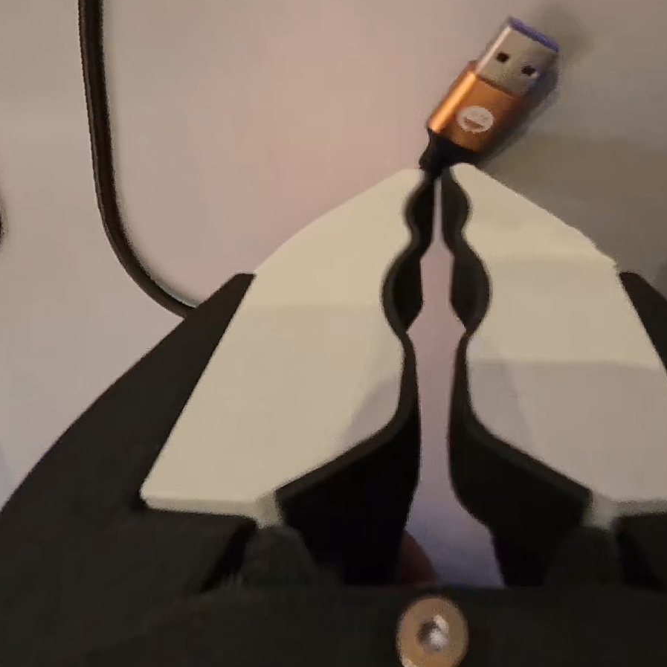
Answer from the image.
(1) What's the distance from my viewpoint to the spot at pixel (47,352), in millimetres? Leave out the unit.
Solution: 274
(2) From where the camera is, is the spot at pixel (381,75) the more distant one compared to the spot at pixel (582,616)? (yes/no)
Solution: yes
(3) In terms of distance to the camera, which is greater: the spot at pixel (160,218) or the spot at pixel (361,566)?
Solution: spot at pixel (361,566)
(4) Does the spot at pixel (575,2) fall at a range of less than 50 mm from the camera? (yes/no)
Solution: no
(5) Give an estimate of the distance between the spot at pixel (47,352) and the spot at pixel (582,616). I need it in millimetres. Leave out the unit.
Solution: 260
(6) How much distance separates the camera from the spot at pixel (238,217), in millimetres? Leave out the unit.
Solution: 181
